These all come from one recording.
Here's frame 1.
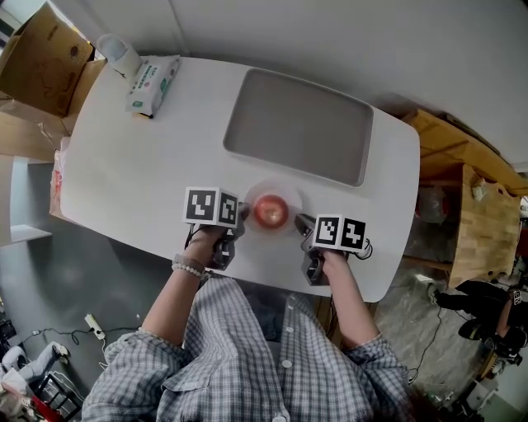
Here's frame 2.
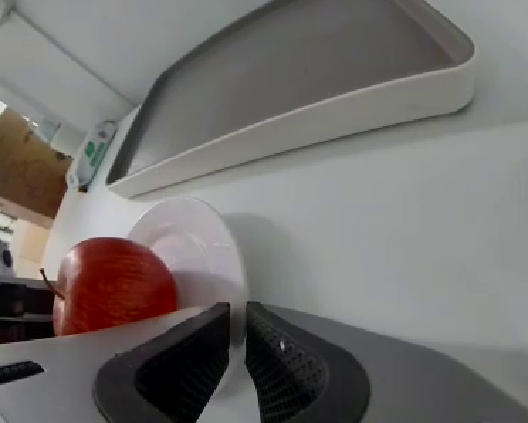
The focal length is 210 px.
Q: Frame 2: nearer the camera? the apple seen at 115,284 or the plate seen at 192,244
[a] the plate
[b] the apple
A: [b]
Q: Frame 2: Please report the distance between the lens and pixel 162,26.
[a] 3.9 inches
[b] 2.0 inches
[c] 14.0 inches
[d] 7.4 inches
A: [c]
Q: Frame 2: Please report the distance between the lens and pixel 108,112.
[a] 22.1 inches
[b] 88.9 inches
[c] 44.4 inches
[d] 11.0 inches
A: [a]
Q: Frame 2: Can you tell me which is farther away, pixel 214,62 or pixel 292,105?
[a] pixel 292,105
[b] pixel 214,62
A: [b]
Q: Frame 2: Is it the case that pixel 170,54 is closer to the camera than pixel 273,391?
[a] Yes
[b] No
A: [b]
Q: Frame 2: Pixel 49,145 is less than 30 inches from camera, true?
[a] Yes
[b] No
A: [a]
